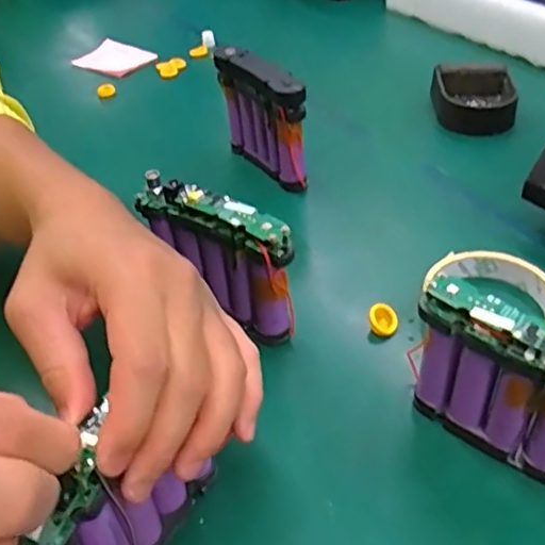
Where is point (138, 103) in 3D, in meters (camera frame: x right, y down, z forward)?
(-0.159, -0.201, 0.746)

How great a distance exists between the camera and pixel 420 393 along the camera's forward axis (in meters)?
0.365

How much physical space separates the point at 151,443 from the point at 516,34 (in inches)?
27.36

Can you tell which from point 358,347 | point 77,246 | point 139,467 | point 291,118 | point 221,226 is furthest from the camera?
point 291,118

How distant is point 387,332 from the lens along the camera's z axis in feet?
1.387

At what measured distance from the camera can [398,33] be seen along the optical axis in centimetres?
88.6

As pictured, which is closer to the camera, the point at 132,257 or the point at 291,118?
the point at 132,257

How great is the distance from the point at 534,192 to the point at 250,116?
0.817 ft

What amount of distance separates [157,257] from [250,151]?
13.32 inches

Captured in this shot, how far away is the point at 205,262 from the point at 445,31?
0.570 metres

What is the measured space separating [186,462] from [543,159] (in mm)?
351

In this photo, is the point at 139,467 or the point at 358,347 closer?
the point at 139,467

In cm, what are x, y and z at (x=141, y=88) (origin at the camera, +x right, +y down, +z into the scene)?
(-16.0, -22.4, 76.2)

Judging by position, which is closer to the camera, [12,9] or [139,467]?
[139,467]

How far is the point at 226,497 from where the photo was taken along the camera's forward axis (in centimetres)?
33.6

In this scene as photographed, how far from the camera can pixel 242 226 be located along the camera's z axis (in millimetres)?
373

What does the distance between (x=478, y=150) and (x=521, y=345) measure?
1.214 feet

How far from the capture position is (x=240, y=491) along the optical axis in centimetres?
33.8

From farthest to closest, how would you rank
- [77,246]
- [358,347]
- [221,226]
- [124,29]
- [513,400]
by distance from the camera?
[124,29] > [358,347] > [221,226] > [513,400] > [77,246]

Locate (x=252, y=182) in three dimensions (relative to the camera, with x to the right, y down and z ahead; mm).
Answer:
(-19, -87, 606)

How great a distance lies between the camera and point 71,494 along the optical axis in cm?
24.6

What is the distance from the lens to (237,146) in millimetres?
610

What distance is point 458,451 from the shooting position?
35.6cm
